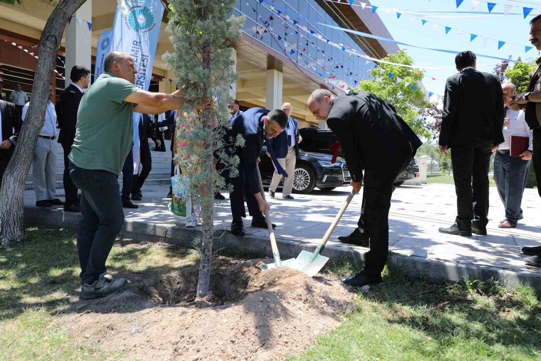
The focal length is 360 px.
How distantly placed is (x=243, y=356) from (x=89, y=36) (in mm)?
9989

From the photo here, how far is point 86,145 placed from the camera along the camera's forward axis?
111 inches

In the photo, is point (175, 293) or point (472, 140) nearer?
point (175, 293)

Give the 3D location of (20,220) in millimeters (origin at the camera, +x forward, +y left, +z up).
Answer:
(4645, 3203, -517)

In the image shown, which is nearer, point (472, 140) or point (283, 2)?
point (472, 140)

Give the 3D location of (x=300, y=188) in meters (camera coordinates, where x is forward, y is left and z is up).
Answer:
(9.47, -0.78, -0.20)

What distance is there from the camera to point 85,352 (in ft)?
6.93

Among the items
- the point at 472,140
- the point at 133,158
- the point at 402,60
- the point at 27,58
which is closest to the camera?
the point at 472,140

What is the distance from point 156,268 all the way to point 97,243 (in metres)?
0.90

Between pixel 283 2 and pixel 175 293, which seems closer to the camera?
pixel 175 293

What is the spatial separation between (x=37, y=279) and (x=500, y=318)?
12.5 feet

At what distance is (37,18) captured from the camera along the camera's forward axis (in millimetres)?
12000

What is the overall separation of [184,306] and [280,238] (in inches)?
56.8

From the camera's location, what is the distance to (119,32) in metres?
6.75

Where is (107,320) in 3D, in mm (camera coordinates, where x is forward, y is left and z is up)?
(2465, 1107, -947)

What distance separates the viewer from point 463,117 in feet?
13.2

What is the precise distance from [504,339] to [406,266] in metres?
1.12

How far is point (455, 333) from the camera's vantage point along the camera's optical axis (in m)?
2.26

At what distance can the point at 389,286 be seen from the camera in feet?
10.1

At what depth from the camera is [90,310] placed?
268 cm

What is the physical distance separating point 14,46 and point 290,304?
622 inches

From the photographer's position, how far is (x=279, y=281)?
3039 mm

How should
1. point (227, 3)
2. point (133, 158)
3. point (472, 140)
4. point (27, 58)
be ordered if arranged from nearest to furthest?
point (227, 3) → point (472, 140) → point (133, 158) → point (27, 58)
